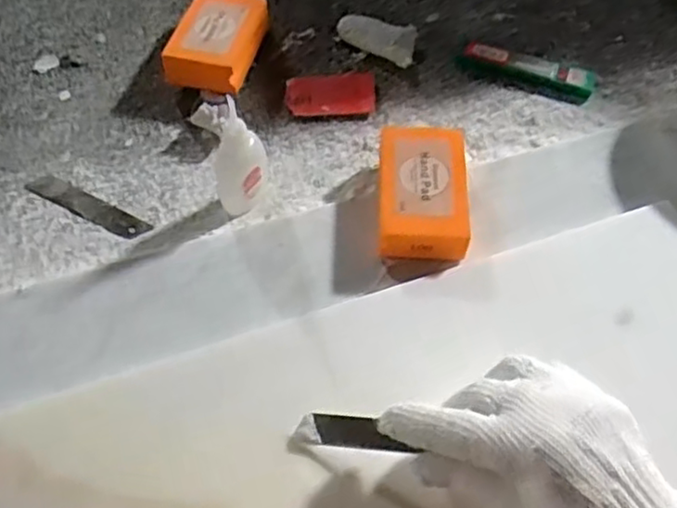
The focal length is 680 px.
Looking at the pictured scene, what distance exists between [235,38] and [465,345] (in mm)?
300

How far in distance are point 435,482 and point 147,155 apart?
0.319 metres

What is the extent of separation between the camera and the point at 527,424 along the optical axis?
1.047 ft

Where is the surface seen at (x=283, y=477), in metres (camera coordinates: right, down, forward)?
(-0.031, 0.126, 0.381)

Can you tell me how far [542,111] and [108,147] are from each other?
13.49 inches

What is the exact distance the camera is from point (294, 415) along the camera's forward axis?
0.396 meters

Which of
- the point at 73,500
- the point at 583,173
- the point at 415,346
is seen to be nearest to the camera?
the point at 73,500

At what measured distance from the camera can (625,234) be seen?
462 mm

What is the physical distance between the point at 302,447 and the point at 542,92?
0.355 meters

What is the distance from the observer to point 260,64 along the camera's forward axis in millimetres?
573

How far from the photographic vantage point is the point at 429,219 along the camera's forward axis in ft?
1.466

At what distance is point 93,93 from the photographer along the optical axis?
549mm

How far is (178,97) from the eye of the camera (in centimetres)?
54.8

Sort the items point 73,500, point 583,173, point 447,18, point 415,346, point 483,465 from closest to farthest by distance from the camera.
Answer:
point 483,465
point 73,500
point 415,346
point 583,173
point 447,18

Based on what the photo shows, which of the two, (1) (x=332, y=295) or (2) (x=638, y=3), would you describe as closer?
(1) (x=332, y=295)

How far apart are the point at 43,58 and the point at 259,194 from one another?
232 mm

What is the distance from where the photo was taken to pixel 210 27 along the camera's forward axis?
0.542 meters

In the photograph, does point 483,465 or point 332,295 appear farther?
point 332,295

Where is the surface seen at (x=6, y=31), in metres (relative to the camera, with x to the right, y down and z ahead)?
(-0.283, -0.191, 0.580)

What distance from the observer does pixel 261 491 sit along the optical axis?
37.8 centimetres

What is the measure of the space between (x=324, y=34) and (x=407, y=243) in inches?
9.26

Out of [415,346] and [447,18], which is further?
[447,18]

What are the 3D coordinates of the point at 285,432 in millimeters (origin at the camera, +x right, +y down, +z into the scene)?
(-31, 103, 393)
